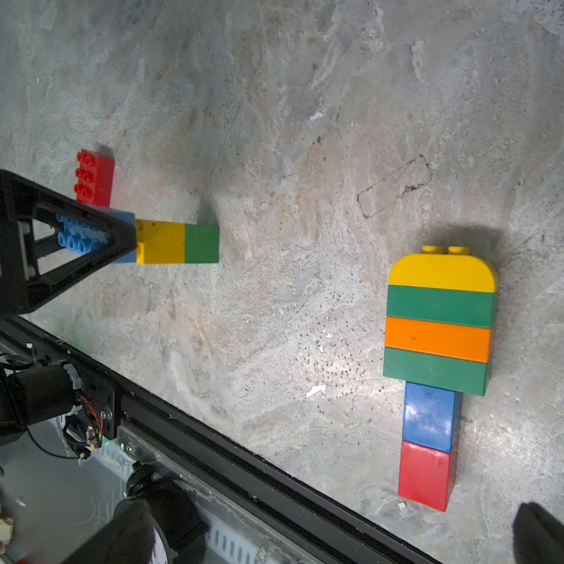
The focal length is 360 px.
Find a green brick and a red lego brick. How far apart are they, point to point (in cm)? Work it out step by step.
Green brick: at (435, 371), depth ~ 22.6 cm
Red lego brick: at (424, 480), depth ~ 23.9 cm
Gap across the image ~ 6.9 cm
Depth gap = 23.9 - 22.6 = 1.3 cm
Straight-line distance = sqrt(gap across the image**2 + depth gap**2) = sqrt(6.9**2 + 1.3**2) = 7.0 cm
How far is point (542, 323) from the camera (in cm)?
22.2
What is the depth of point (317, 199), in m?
0.29
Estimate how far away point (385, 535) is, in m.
0.29
